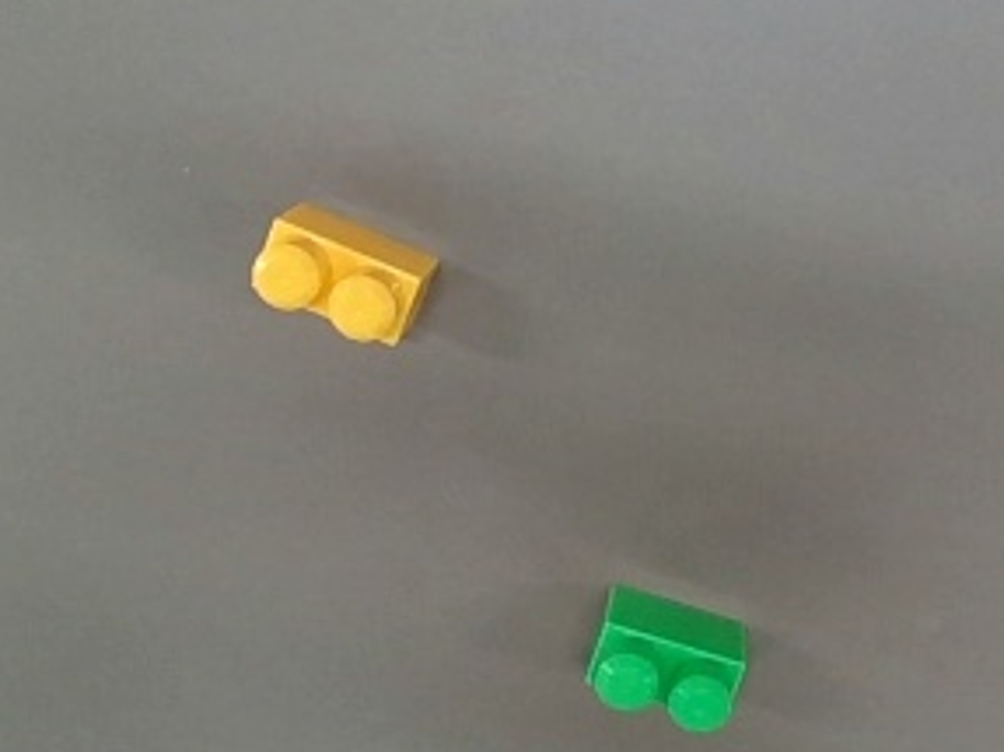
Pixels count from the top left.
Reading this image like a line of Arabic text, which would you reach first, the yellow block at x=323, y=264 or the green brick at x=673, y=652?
the green brick

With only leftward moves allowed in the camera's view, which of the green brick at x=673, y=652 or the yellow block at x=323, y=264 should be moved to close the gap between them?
the green brick

